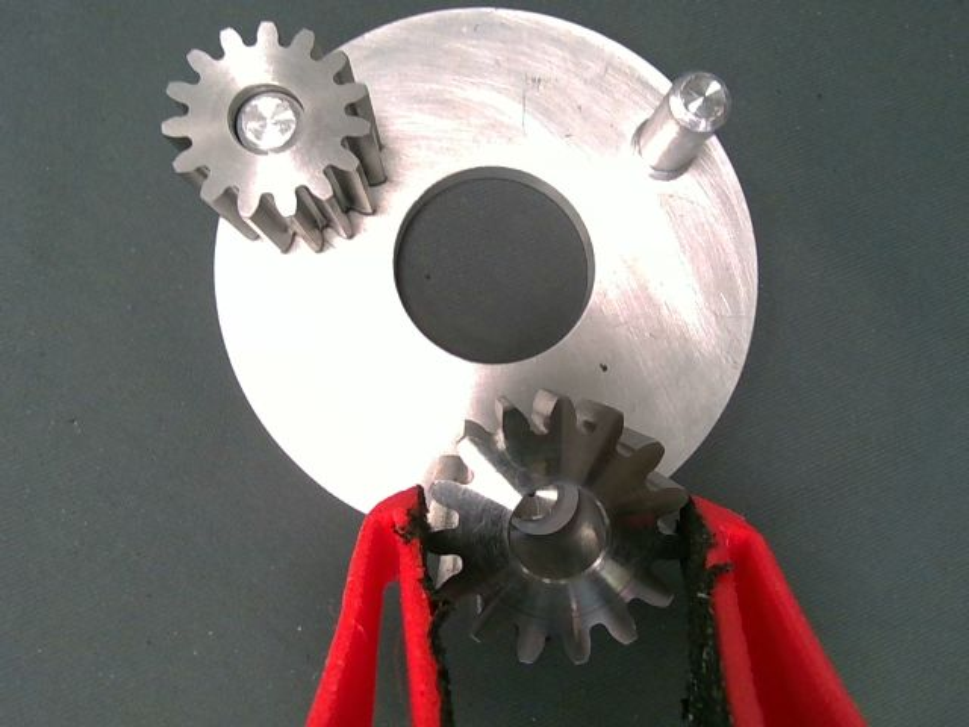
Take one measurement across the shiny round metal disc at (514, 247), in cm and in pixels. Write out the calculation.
Physical size ≈ 13.5 cm
Edges: (216, 283), (748, 219)
Apparent size = √((748 − 216)² + (283 − 219)²) = 536 px
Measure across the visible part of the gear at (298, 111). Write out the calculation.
Physical size ≈ 4.0 cm
Edges: (213, 208), (346, 57)
Apparent size = √((346 − 213)² + (208 − 57)²) = 201 px
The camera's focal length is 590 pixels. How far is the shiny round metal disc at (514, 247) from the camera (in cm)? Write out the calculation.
Distance = focal length × physical size / apparent size = 590 × 13.5 / 536 = 14.9 cm
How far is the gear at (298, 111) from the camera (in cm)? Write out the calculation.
Distance = focal length × physical size / apparent size = 590 × 4.0 / 201 = 11.7 cm
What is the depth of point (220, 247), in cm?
14.2
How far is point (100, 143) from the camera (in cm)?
14.8
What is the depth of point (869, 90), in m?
0.165
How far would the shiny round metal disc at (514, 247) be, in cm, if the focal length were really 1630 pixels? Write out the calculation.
Distance = focal length × physical size / apparent size = 1630 × 13.5 / 536 = 41.1 cm
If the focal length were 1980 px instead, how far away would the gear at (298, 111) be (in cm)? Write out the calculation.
Distance = focal length × physical size / apparent size = 1980 × 4.0 / 201 = 39.4 cm
